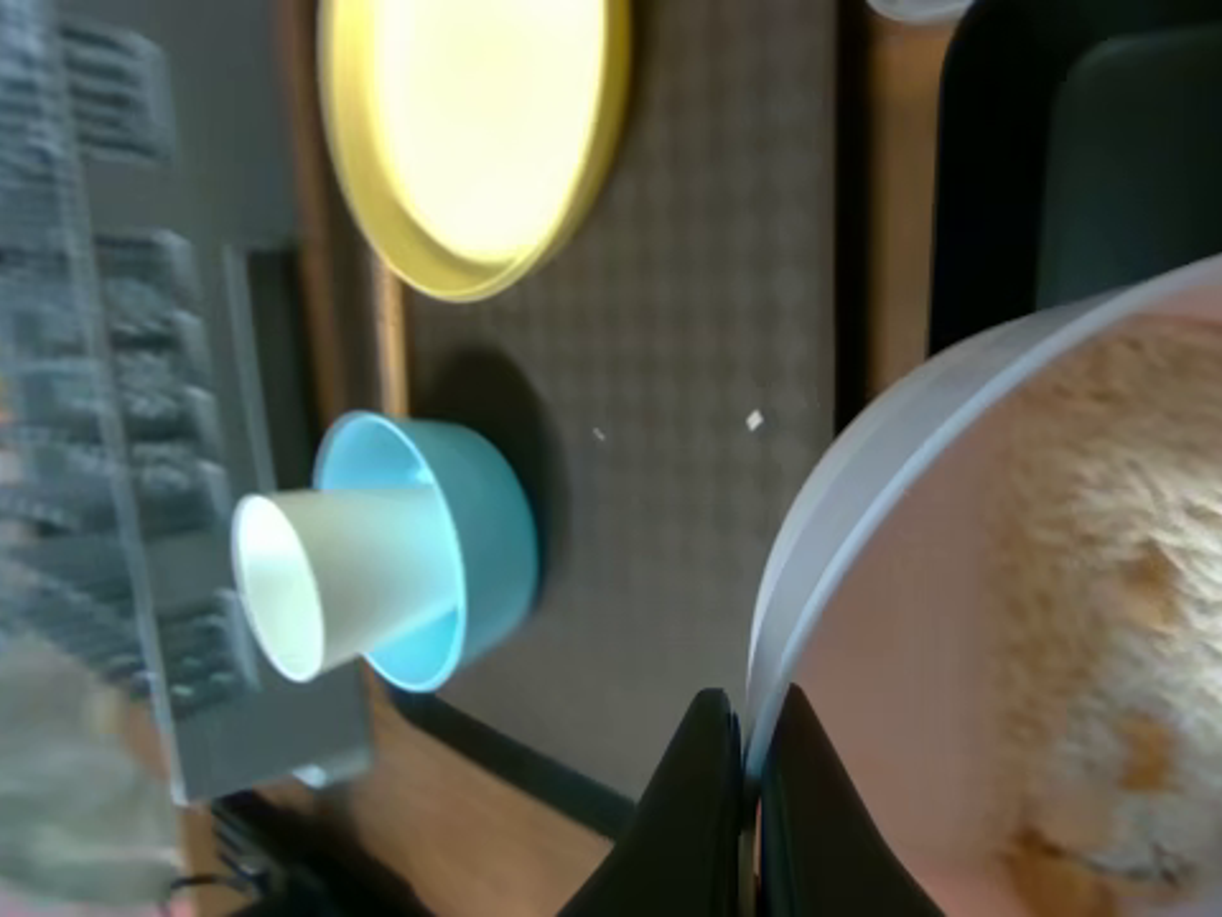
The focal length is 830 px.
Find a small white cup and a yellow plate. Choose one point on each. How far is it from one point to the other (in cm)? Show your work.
Small white cup: pixel (347, 569), depth ~ 31.5 cm
Yellow plate: pixel (472, 85), depth ~ 33.2 cm
Gap in the image plane ~ 19.7 cm
Depth gap = 33.2 - 31.5 = 1.7 cm
Straight-line distance = sqrt(gap in the image plane**2 + depth gap**2) = sqrt(19.7**2 + 1.7**2) = 19.8 cm
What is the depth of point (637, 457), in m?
0.31
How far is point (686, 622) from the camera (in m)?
0.31
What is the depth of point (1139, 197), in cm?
18.9
